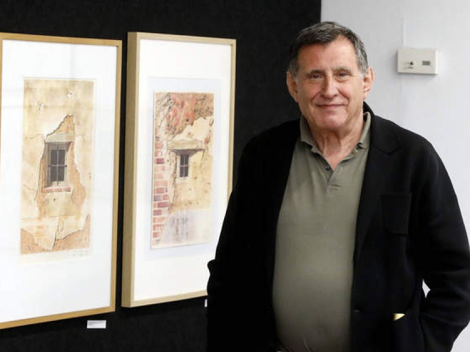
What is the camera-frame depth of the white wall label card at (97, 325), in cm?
399.8
